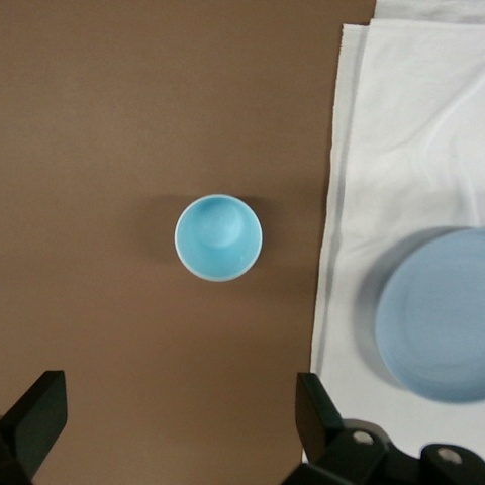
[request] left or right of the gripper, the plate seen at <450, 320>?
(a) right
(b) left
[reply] (a) right
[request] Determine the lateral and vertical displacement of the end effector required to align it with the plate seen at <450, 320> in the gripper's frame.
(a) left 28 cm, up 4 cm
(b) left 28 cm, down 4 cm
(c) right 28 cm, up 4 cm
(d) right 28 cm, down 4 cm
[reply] (d) right 28 cm, down 4 cm
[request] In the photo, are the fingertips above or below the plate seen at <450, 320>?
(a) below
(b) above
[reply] (a) below
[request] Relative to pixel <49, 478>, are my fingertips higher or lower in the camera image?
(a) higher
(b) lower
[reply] (a) higher
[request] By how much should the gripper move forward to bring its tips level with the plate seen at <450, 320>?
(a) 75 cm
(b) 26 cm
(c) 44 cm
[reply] (b) 26 cm
